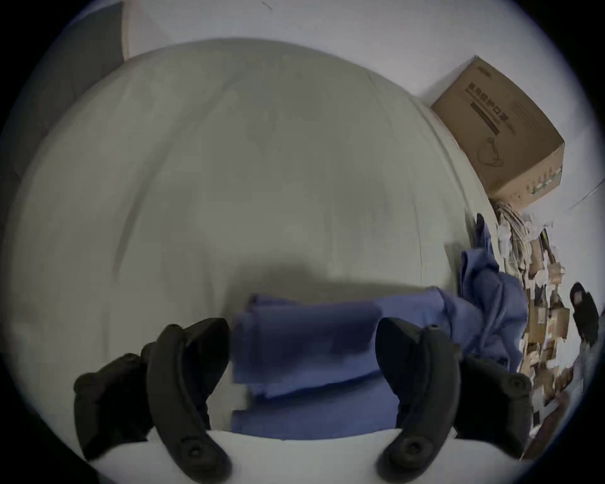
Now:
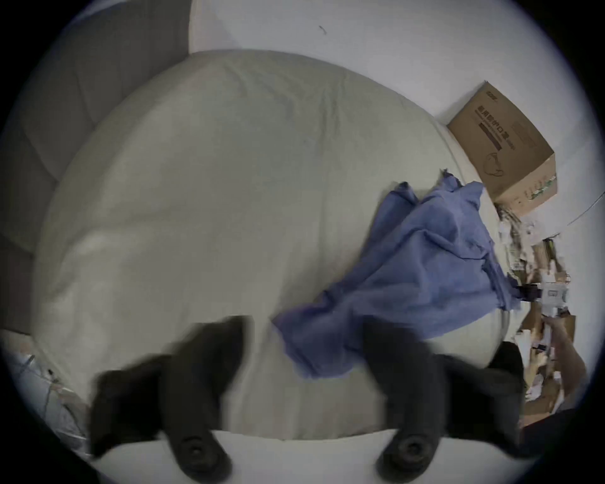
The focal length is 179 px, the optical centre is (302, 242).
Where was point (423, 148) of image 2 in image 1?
[395, 125]
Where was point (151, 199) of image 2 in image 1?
out of view
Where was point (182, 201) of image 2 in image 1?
out of view
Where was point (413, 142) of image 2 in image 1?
[376, 116]
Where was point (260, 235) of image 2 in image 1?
out of view
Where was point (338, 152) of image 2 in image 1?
[162, 165]
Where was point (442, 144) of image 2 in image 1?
[424, 123]
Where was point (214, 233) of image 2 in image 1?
out of view
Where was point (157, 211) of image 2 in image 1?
out of view
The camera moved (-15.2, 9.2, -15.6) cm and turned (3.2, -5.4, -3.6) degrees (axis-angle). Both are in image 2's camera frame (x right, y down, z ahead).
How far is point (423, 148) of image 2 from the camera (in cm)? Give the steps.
Same point in image 1: (395, 125)
Lens distortion: too large to triangulate
Depth ≈ 39.6 cm
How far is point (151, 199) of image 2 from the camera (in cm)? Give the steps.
Same point in image 1: out of view, so can't triangulate
Depth ≈ 16.7 cm
